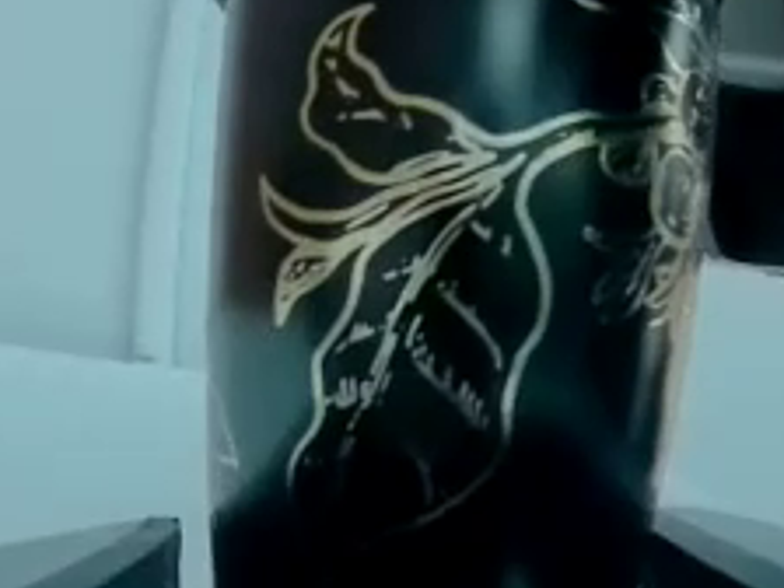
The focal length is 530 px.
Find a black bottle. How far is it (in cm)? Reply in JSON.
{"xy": [456, 323], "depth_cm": 6.9}
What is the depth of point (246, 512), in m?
0.081
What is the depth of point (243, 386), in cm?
8.0
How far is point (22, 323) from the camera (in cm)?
51.3
